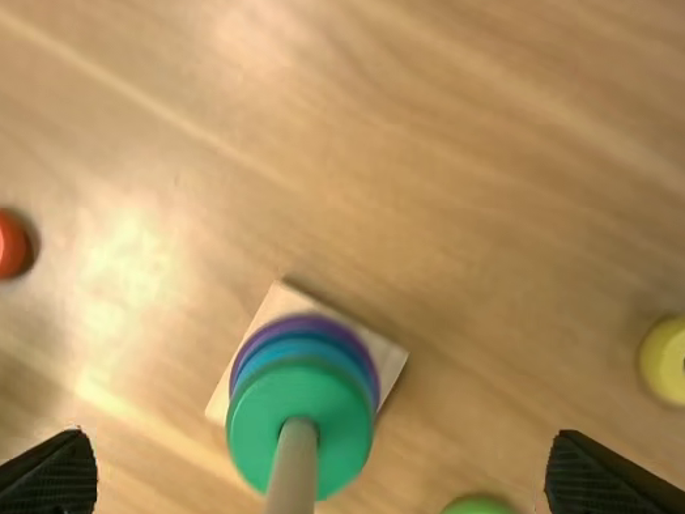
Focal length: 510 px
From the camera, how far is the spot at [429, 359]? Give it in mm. 294 mm
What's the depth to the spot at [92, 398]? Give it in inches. 11 in
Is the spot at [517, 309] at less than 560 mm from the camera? yep
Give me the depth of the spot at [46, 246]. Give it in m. 0.28 m
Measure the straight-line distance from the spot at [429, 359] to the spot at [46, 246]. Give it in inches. 9 in
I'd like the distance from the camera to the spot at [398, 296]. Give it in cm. 29 cm
